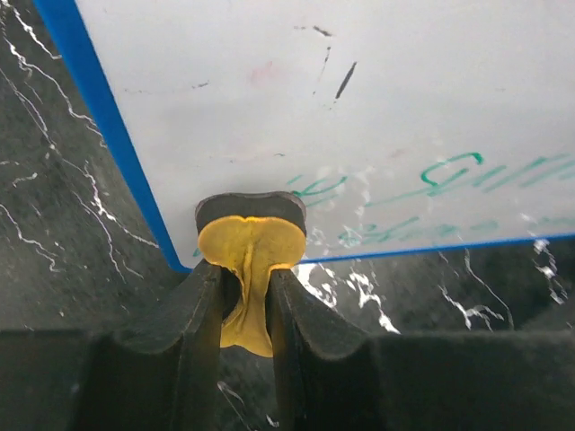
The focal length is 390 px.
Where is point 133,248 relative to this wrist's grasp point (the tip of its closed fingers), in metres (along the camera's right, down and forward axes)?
(-0.066, -0.002, 0.053)

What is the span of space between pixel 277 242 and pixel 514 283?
0.607 ft

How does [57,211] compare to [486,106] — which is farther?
[57,211]

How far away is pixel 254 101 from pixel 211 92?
12 millimetres

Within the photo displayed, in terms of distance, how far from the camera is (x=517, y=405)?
1.25 inches

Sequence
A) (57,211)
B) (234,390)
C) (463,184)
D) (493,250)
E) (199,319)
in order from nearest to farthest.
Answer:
1. (199,319)
2. (463,184)
3. (57,211)
4. (234,390)
5. (493,250)

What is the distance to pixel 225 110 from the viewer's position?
10.3 centimetres

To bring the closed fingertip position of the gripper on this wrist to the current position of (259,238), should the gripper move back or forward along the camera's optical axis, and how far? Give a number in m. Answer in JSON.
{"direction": "back", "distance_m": 0.022}

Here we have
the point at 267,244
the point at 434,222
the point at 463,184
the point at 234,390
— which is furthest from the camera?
the point at 234,390

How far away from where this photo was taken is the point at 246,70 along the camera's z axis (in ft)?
0.309

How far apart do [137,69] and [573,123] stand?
0.409 ft

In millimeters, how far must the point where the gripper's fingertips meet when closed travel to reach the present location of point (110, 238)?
93

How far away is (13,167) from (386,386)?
22.0 centimetres

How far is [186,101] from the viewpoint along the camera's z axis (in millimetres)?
99

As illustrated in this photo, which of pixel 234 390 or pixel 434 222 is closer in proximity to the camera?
pixel 434 222

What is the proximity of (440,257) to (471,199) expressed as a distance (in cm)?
8.5

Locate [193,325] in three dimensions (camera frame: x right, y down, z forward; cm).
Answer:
(-2.0, 2.3, 8.0)

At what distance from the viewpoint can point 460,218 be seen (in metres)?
0.171

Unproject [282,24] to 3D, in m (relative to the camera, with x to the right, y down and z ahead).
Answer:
(-0.001, -0.042, 0.085)

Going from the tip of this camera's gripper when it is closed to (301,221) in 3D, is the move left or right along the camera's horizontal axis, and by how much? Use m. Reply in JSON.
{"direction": "right", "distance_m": 0.021}

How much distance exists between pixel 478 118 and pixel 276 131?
0.191ft

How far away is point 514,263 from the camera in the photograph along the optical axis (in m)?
0.244

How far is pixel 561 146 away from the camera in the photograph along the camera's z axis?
133 millimetres

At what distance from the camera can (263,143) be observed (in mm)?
115

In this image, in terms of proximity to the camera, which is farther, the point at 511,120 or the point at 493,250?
the point at 493,250

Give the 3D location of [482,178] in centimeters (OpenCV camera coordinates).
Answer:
(6.9, -1.3, 14.5)

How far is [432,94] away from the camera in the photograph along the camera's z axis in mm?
107
